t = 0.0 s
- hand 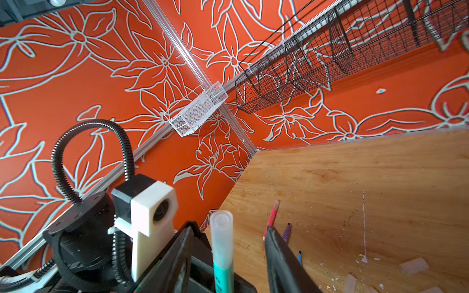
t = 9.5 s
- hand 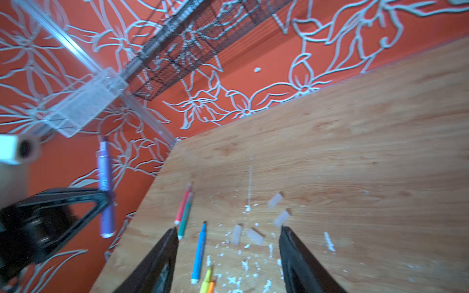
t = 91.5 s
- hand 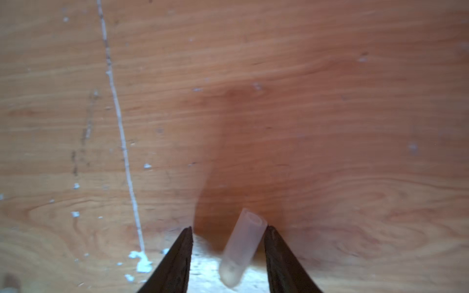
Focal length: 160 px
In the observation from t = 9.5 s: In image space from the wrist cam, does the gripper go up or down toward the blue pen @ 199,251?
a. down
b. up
a. down
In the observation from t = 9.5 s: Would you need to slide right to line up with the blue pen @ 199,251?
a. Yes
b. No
b. No
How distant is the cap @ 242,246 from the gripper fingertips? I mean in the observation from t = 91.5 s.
1 centimetre
